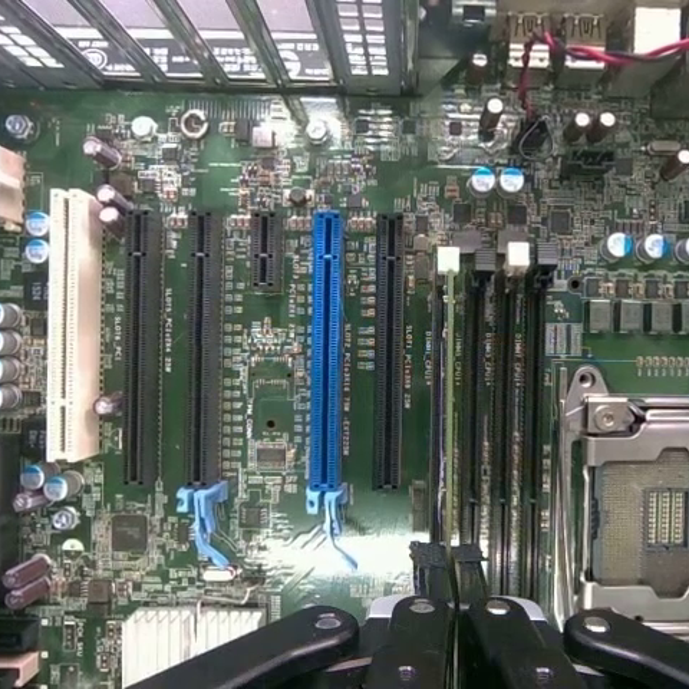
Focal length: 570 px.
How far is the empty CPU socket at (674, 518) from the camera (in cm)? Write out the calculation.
Real size ≈ 7.6 cm
Edge pixels: (672, 622), (677, 397)
Apparent size = √((677 - 672)² + (622 - 397)²) = 225 px
Distance = focal length × real size / apparent size = 570 × 7.6 / 225 = 19.3 cm
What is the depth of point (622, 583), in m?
0.19
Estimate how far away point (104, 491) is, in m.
0.19
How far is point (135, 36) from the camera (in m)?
0.16
